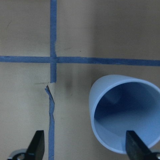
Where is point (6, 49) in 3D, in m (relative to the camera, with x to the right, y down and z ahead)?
(-0.116, -0.048, 0.240)

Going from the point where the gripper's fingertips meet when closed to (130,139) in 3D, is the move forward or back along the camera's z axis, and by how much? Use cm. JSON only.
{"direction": "back", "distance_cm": 2.3}

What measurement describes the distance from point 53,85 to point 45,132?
0.283 ft

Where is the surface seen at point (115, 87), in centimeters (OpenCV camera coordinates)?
(5.8, 1.3, 25.9)

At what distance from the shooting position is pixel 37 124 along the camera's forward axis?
0.867 feet

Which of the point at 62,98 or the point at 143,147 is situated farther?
the point at 62,98

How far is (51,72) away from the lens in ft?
0.821

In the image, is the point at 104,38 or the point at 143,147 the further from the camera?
the point at 104,38

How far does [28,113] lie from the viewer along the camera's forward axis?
0.260 metres

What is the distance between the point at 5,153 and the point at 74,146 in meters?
0.124

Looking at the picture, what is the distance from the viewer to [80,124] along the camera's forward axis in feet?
0.881

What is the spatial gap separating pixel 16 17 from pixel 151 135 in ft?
0.792

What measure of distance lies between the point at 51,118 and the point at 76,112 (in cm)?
4.3

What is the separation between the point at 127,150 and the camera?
0.478 ft

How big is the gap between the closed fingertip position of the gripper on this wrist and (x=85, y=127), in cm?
11.2

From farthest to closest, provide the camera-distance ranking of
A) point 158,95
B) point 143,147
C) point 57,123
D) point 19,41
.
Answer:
point 57,123 → point 19,41 → point 158,95 → point 143,147

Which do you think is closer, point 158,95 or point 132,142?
point 132,142

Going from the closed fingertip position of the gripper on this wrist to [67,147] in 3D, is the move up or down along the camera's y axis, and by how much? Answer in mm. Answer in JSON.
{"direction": "down", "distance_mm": 63}

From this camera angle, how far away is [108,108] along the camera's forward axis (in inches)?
10.22

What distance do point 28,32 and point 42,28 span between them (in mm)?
23

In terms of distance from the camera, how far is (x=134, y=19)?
244mm

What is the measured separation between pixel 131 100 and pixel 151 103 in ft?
0.166

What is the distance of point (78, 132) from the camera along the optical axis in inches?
10.67

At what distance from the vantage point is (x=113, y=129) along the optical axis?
0.673 ft

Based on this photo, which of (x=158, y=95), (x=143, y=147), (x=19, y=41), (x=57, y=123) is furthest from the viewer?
(x=57, y=123)

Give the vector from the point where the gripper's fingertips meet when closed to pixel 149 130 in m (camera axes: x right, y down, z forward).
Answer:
(0.073, -0.002, 0.016)

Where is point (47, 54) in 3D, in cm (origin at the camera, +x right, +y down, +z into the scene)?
(-5.2, -4.1, 24.5)
